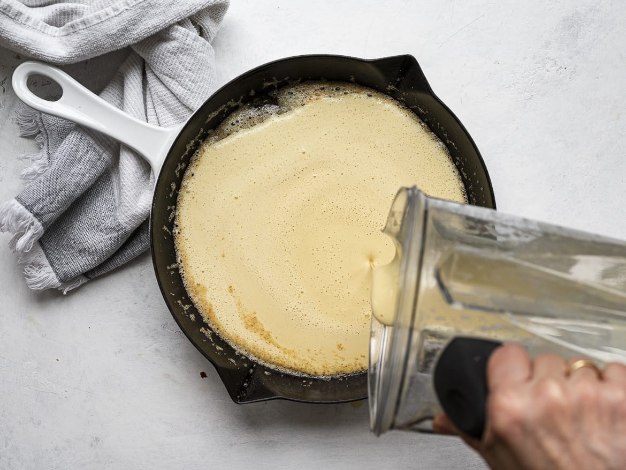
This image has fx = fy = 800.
Input: Quick one: is the cast iron skillet located at (189, 141) under 37 cm wide?
Output: Yes
Input: What is the true 3D distance from the cast iron skillet located at (189, 141) to the black handle located at (464, 383)?
Output: 34.5 cm or so.
